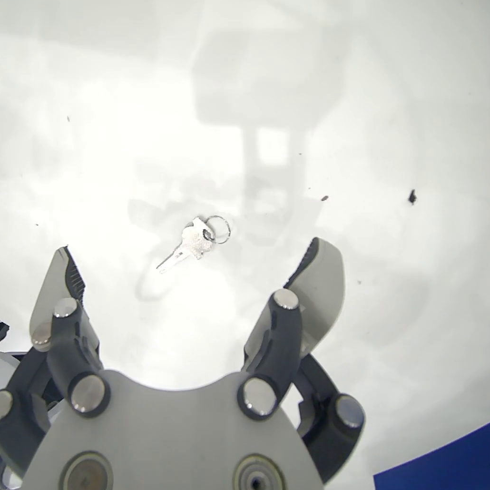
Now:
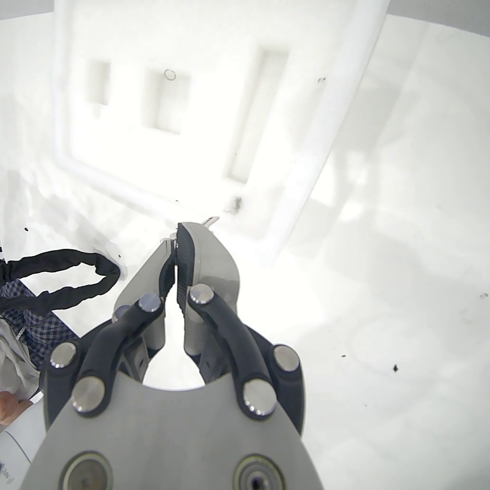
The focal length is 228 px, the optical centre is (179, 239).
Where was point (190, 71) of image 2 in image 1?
out of view
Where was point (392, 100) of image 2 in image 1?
out of view
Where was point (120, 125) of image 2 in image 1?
out of view
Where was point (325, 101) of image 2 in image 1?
out of view
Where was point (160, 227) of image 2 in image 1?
[2, 46]
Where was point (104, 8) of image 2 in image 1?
out of view
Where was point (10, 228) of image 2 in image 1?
out of view
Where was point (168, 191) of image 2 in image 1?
out of view
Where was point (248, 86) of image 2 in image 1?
out of view
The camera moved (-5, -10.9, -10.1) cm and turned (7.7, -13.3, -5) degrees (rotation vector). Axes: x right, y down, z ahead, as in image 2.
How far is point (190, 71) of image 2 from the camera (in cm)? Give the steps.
In image 1: out of view, so can't triangulate
Estimated depth ≈ 18.2 cm
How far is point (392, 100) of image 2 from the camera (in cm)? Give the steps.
In image 1: out of view, so can't triangulate
Estimated depth ≈ 13.9 cm
